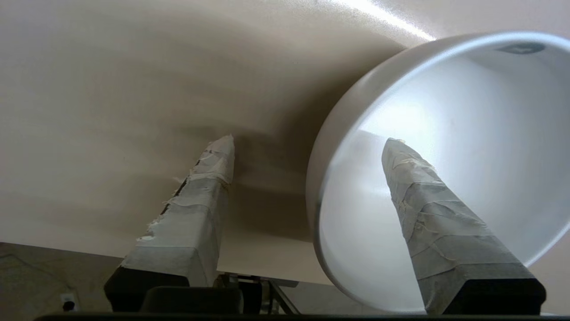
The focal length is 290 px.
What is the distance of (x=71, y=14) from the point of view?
0.119 metres

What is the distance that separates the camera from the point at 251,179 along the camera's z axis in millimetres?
170

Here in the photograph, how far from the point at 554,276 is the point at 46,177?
423mm

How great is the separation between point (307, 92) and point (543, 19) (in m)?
0.136

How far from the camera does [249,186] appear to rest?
0.565 feet

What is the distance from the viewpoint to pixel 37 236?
0.161 metres

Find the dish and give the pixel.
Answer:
[480, 133]

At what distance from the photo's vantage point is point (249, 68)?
0.467 ft

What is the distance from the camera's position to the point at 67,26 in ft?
0.396

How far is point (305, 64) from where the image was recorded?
14.6 cm

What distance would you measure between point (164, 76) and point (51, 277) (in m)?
1.519

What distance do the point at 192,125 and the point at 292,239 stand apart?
0.329 feet

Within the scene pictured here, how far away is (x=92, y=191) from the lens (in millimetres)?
156

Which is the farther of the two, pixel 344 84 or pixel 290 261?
pixel 290 261

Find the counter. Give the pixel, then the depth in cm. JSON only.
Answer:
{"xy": [111, 89], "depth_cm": 13.5}

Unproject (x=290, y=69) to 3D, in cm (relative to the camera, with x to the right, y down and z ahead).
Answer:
(0.3, -4.8, 14.6)

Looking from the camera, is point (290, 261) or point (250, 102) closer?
point (250, 102)

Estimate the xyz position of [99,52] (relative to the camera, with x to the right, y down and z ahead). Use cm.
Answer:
(-8.2, -5.0, 12.8)
